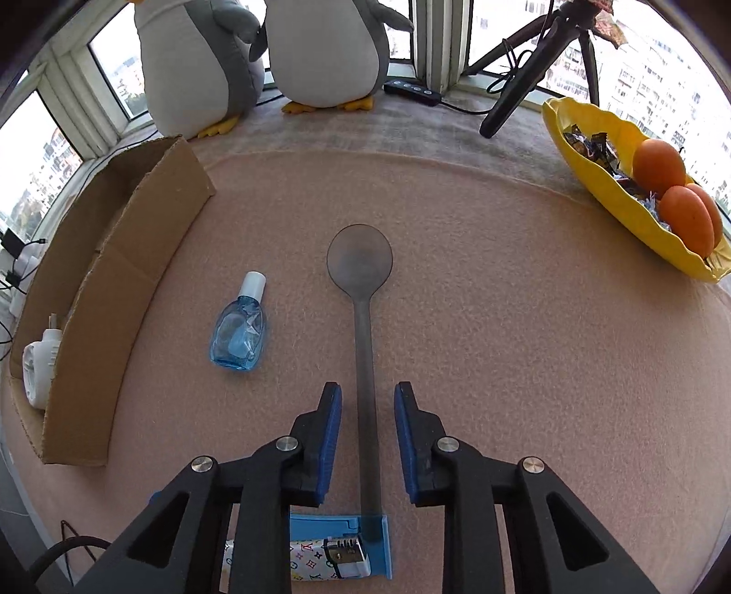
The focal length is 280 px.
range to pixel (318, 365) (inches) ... 5
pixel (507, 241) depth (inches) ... 6
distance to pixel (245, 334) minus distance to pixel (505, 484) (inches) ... 3
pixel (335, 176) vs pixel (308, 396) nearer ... pixel (308, 396)
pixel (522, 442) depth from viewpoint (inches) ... 5
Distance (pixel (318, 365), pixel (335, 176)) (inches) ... 6
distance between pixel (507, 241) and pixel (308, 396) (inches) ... 6
